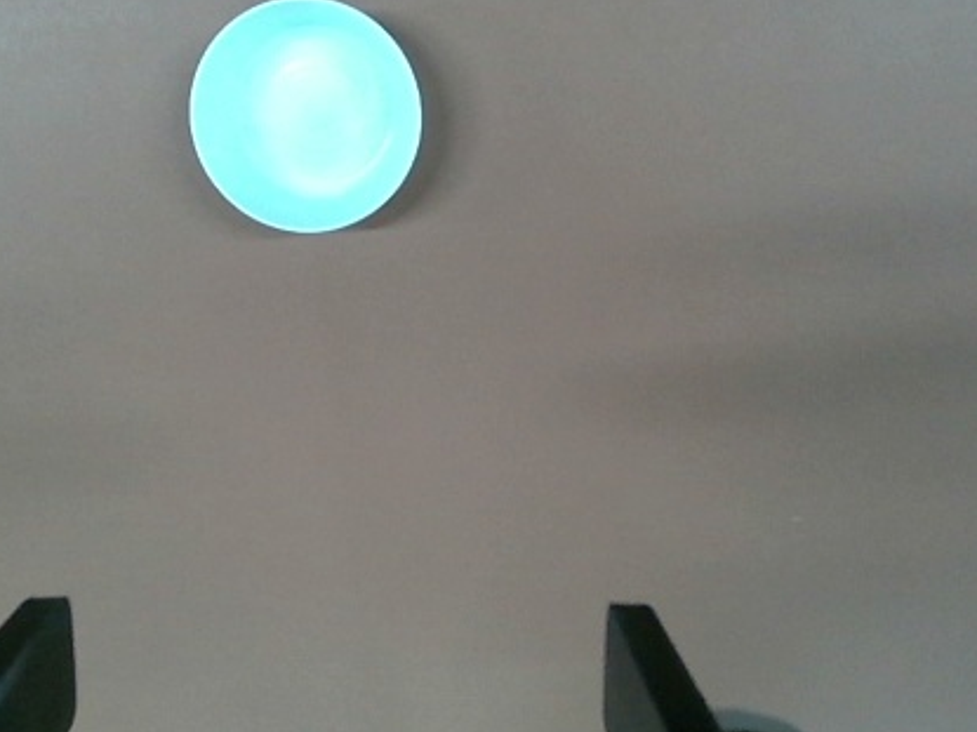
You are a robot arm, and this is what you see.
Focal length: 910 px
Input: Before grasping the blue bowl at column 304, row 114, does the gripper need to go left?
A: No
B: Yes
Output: B: Yes
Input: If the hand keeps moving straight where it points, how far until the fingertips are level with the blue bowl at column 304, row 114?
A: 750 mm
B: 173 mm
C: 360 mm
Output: C: 360 mm
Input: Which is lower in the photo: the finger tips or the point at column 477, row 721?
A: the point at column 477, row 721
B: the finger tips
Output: A: the point at column 477, row 721
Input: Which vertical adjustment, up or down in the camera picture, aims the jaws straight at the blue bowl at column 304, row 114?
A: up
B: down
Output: A: up
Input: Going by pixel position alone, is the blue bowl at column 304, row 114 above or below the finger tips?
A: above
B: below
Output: A: above
